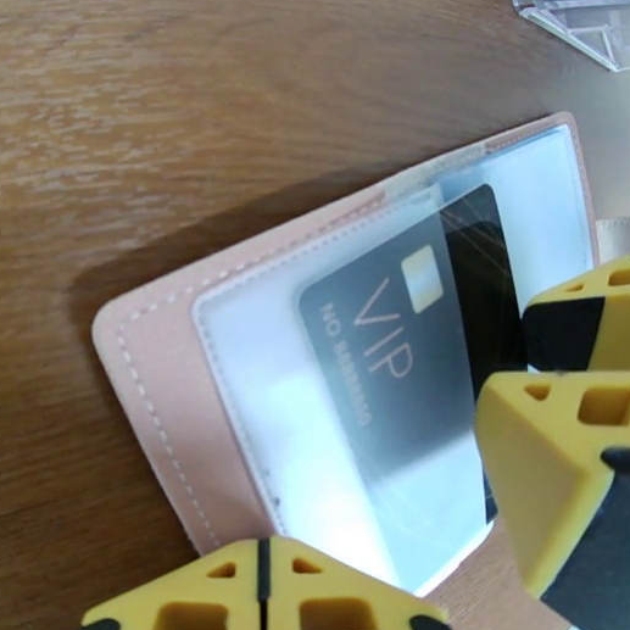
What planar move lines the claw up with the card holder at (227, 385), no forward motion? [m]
Left: 0.010 metres, up: 0.033 metres.
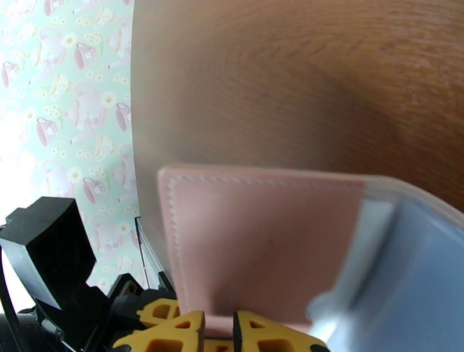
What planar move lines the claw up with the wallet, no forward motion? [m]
Right: 0.039 metres, up: 0.032 metres.
